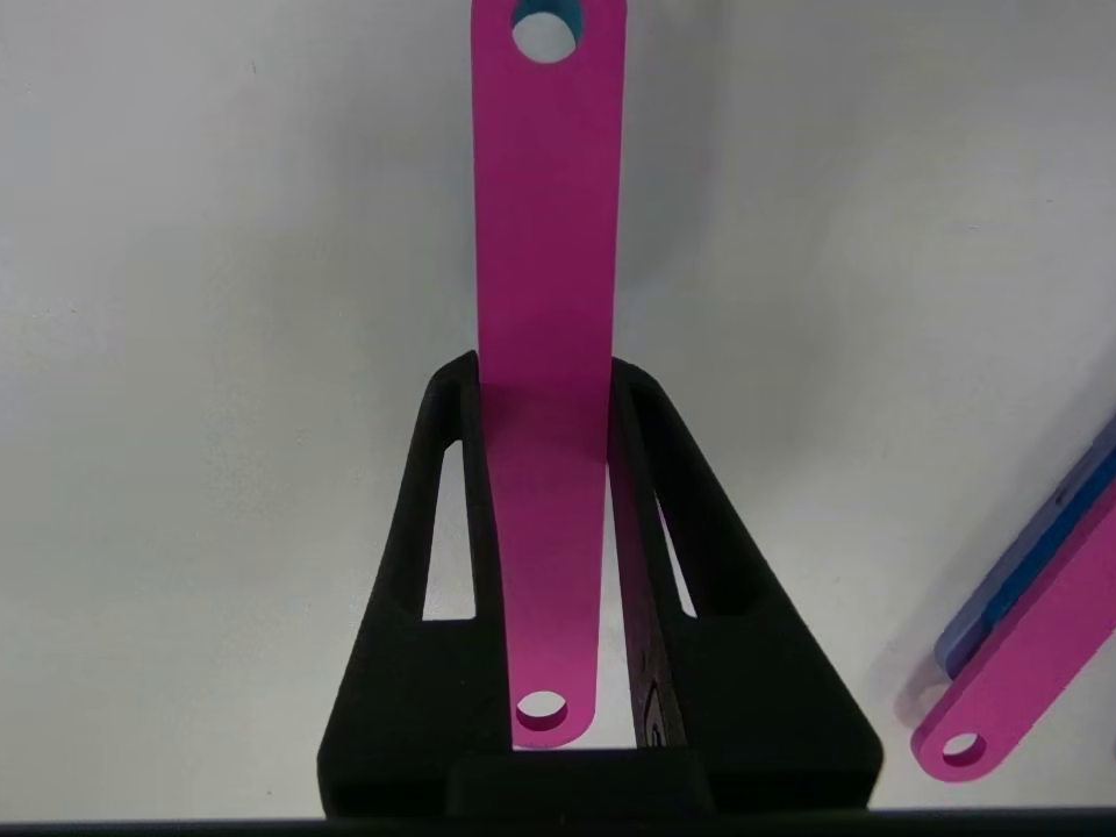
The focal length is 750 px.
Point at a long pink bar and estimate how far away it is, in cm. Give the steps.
Position in the image: (548, 233)
Endpoints: (479, 374), (610, 374)
Size in pixels = 610 - 479 = 131 px
Physical size ≈ 2.0 cm
Depth = focal length · physical size / size in pixels = 750 · 2.0 / 131 = 11.5 cm
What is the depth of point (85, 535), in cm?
15.1
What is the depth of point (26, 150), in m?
0.125
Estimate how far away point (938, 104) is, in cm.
12.5
